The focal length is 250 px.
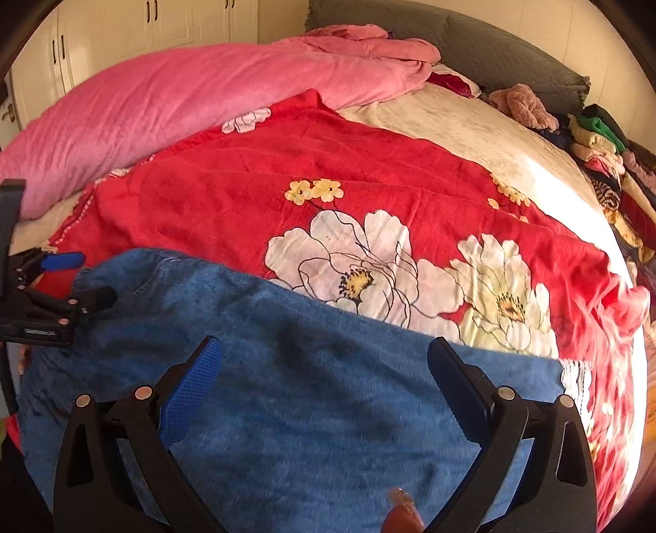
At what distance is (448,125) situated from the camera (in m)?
0.514

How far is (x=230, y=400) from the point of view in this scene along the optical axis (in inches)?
4.96

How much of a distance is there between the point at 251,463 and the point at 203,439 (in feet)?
0.101

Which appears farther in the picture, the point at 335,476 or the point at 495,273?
the point at 495,273

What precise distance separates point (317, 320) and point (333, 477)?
0.317 ft

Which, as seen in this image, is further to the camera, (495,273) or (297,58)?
(297,58)

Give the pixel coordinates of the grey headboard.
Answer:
(492, 53)

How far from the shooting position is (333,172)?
0.883ft

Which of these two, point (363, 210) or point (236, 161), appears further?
point (236, 161)

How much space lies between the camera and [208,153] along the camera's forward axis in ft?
0.929

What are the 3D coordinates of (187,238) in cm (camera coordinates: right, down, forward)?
(-12.1, -2.8, 19.7)

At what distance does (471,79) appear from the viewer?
3.394 feet

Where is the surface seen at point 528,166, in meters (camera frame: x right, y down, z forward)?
(0.533, -0.271, 0.459)

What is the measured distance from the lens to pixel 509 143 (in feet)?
1.783

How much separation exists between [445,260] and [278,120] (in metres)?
0.356

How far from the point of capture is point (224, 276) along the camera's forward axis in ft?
0.529

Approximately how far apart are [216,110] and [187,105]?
0.171ft

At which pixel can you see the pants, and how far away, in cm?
(308, 389), 13.0 cm

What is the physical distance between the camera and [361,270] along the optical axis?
0.184 m

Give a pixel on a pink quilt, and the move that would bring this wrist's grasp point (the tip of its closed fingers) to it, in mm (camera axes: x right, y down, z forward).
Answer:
[184, 94], offset (-227, -317, 154)
